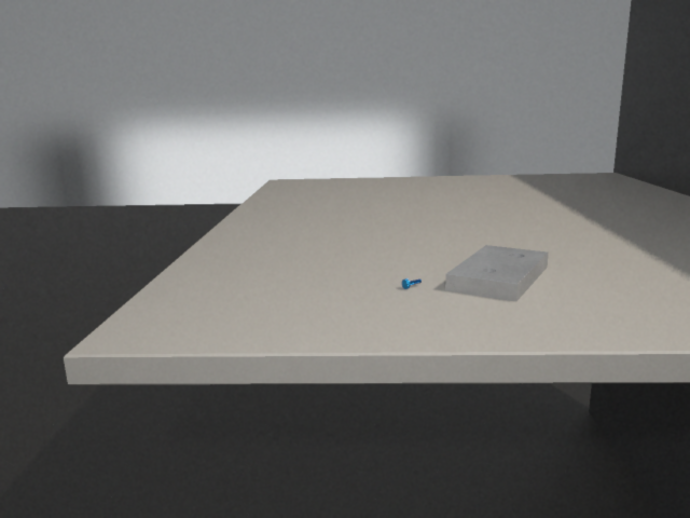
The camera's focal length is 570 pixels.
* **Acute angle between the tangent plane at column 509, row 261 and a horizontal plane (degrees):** 2
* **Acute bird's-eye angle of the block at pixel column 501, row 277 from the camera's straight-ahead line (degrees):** 32
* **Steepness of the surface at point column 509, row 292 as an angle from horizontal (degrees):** 90
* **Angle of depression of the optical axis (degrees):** 16
